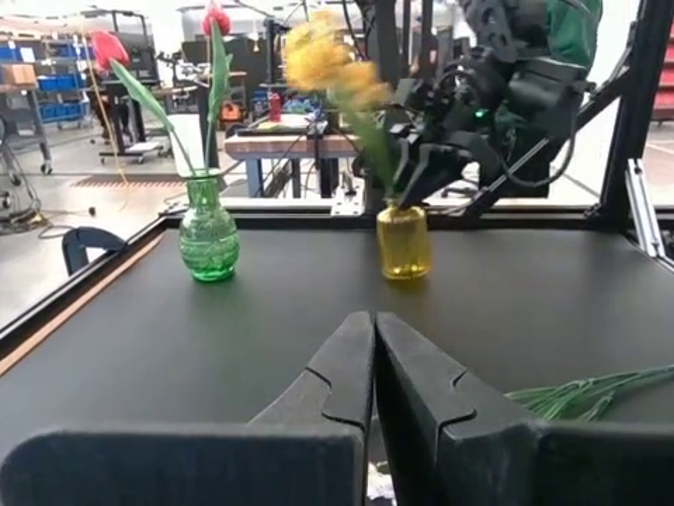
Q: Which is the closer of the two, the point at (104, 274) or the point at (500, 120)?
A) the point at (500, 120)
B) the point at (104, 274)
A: A
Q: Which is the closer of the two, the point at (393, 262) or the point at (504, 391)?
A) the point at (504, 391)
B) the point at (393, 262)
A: A
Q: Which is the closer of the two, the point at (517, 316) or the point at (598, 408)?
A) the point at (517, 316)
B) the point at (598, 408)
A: B
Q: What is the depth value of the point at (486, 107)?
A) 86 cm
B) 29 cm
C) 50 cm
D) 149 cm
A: C
